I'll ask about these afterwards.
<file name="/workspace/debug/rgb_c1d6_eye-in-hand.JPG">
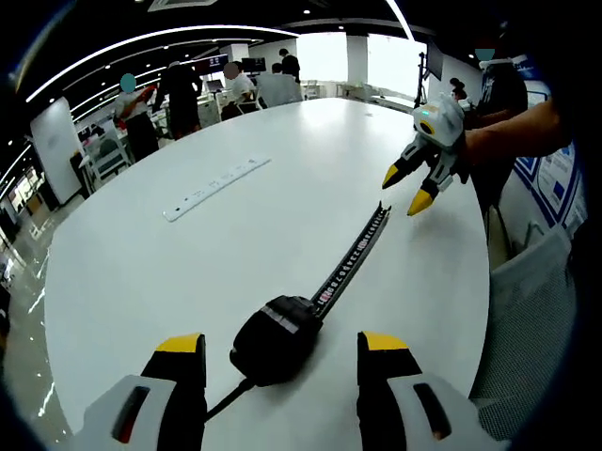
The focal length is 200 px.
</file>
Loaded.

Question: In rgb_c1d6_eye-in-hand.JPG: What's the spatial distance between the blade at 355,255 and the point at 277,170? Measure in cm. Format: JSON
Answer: {"answer_cm": 28.3}

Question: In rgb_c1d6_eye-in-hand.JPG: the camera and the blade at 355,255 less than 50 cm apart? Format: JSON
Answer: {"answer": true}

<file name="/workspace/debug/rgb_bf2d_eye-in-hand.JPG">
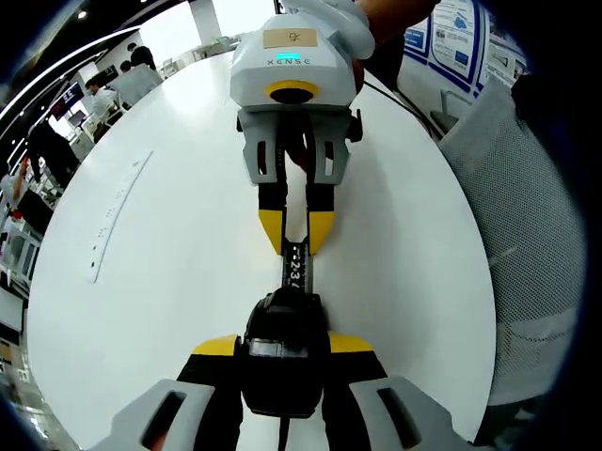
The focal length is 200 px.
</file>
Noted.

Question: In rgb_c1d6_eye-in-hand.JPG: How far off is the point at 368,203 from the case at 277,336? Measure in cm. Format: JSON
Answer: {"answer_cm": 30.8}

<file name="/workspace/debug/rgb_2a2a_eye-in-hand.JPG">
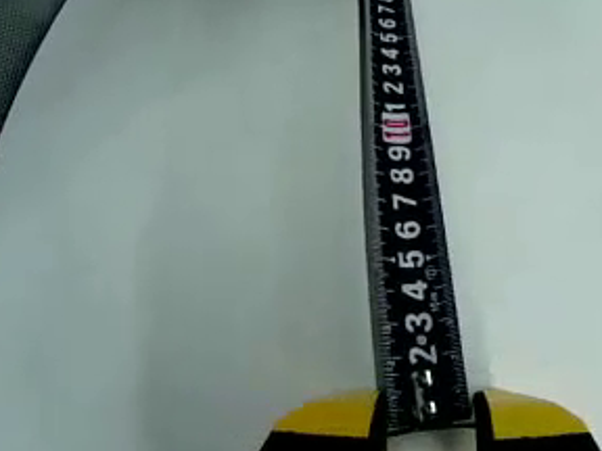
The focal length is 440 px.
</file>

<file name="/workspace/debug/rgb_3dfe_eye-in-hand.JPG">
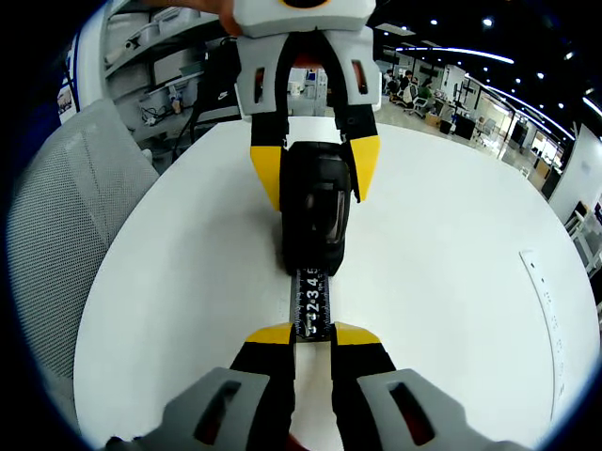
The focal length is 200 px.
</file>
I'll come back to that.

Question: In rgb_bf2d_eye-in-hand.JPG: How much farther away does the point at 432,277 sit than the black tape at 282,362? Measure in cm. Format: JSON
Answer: {"answer_cm": 9.1}

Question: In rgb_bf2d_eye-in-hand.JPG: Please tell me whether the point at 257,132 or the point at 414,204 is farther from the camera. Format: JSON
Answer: {"answer": "point at 414,204"}

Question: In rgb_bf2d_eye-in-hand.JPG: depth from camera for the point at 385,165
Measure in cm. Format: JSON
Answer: {"answer_cm": 24.5}

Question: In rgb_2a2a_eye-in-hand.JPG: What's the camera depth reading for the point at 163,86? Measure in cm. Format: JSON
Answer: {"answer_cm": 21.7}

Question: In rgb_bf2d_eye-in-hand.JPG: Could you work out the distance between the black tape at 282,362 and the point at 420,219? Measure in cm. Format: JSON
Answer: {"answer_cm": 21.6}

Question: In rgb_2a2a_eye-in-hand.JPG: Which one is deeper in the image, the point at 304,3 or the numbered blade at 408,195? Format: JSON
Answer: {"answer": "point at 304,3"}

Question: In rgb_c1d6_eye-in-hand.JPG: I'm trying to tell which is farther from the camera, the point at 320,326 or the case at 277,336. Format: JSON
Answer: {"answer": "point at 320,326"}

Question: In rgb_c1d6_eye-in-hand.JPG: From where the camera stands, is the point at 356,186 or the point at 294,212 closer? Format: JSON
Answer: {"answer": "point at 294,212"}

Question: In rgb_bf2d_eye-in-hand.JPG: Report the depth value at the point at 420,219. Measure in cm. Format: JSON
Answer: {"answer_cm": 20.2}

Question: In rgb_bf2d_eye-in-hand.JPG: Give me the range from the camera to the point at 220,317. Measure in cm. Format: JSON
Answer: {"answer_cm": 17.4}

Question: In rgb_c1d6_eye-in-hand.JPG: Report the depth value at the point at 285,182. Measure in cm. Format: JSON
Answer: {"answer_cm": 41.2}

